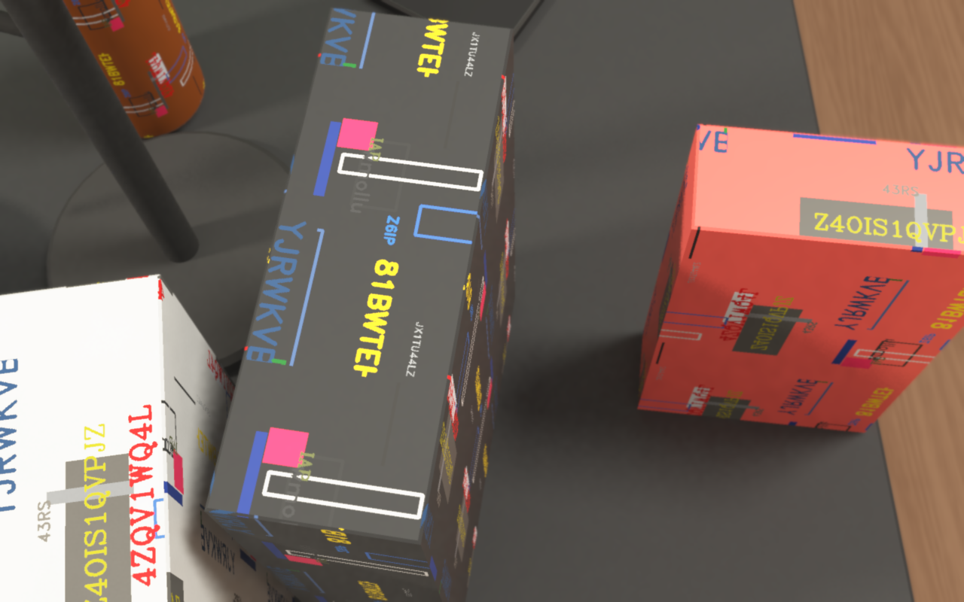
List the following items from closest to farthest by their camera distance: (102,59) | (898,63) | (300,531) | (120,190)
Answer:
1. (300,531)
2. (102,59)
3. (120,190)
4. (898,63)

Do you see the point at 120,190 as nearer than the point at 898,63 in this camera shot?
Yes

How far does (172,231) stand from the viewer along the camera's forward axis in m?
0.513

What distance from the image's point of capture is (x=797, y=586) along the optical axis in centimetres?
49.0

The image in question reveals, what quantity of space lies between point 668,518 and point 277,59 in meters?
0.292

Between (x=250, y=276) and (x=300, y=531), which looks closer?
(x=300, y=531)

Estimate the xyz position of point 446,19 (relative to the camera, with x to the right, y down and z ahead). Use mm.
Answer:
(-18, -138, 593)

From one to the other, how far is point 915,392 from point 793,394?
0.960m

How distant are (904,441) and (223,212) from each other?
1009mm

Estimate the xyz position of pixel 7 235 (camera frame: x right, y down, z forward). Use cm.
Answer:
(-22.2, -3.0, 56.2)

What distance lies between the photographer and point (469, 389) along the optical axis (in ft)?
1.230

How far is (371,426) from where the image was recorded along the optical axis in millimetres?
309

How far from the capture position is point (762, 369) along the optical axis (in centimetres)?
45.8

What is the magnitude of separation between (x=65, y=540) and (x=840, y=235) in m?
0.232

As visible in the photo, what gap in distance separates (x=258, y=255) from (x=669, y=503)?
0.691 feet

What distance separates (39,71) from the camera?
59.7 centimetres

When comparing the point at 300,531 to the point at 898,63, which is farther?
the point at 898,63

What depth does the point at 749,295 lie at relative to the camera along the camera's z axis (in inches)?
15.62

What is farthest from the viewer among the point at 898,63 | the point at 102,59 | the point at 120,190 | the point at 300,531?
the point at 898,63

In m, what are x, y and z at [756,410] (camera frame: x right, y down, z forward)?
(0.115, 0.046, 0.504)

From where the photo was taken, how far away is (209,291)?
533mm

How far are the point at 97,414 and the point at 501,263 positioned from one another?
162mm

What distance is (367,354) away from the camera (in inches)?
12.47
